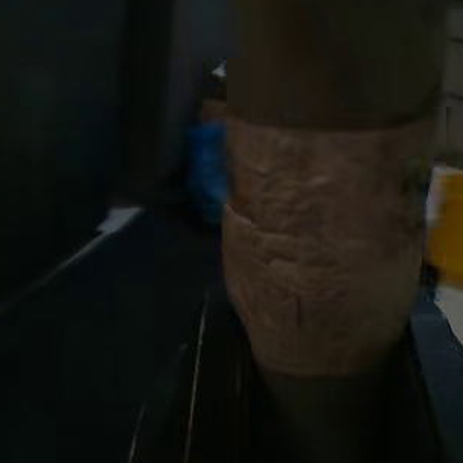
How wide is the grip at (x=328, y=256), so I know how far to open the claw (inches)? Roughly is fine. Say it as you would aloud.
one inch
